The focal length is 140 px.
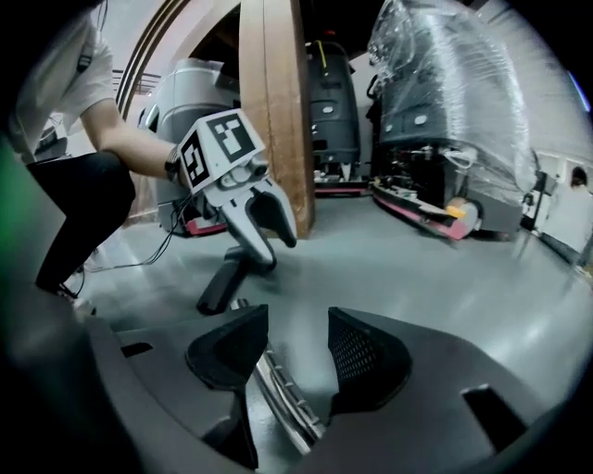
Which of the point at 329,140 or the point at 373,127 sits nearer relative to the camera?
the point at 329,140

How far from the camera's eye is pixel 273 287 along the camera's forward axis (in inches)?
9.98

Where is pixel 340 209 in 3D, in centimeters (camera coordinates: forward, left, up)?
(63.8, -20.1, 13.9)

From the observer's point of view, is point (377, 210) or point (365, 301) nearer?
point (365, 301)

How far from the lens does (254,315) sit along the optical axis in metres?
0.079

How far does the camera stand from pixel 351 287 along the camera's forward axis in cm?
23.7

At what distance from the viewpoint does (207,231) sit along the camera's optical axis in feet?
1.538

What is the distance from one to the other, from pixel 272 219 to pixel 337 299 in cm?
17.2

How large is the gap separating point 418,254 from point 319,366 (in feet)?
1.147

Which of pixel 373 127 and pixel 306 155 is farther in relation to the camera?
pixel 373 127

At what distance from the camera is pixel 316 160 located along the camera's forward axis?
0.787 m

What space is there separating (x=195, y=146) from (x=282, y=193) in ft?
0.459

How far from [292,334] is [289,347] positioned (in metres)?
0.019

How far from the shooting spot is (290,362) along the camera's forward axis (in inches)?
5.43

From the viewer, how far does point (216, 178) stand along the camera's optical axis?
12.7 centimetres

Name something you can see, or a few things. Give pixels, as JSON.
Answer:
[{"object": "wand", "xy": [277, 393]}]

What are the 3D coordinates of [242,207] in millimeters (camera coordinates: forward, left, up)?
(171, 72, 40)

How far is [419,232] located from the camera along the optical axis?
1.278 feet
